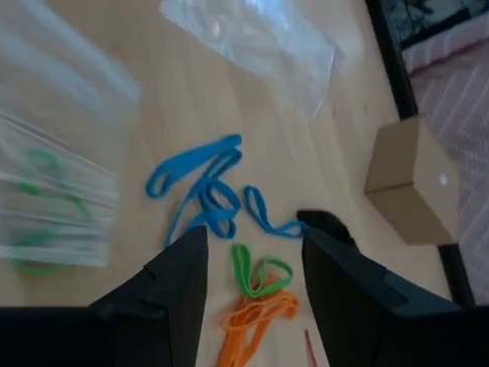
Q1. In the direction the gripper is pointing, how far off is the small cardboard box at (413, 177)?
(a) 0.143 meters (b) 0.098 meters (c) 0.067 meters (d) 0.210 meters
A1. (d)

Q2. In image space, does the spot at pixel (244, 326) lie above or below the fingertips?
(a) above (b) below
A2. (b)

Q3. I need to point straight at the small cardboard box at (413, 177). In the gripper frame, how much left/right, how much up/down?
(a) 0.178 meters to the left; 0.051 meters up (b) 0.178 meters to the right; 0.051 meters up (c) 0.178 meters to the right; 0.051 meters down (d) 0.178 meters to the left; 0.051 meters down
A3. (c)

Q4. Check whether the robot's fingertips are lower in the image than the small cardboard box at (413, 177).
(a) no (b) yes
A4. (b)

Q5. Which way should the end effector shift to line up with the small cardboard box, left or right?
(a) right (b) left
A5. (a)

